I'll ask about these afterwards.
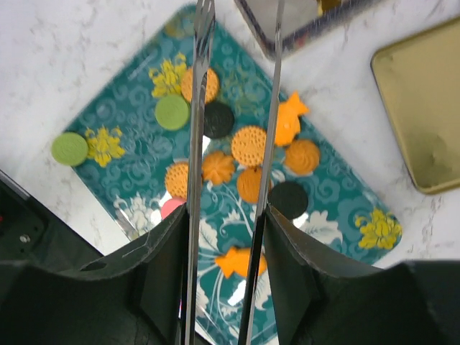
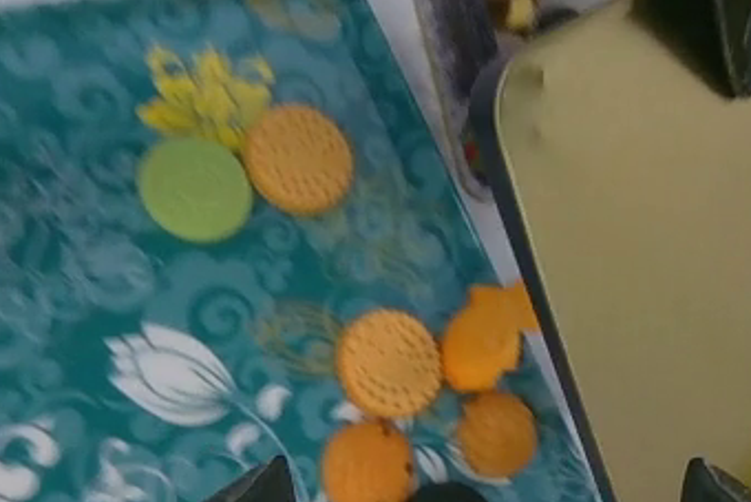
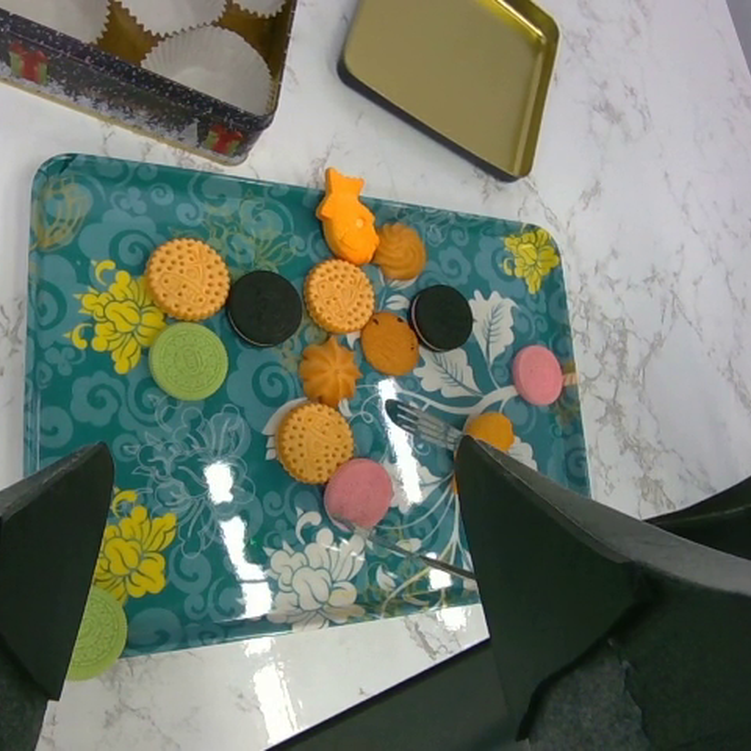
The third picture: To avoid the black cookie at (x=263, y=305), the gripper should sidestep right.
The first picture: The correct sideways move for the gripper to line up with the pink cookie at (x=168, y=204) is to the left.
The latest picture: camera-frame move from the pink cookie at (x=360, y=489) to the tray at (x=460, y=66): 4 inches to the right, 12 inches up and 5 inches forward
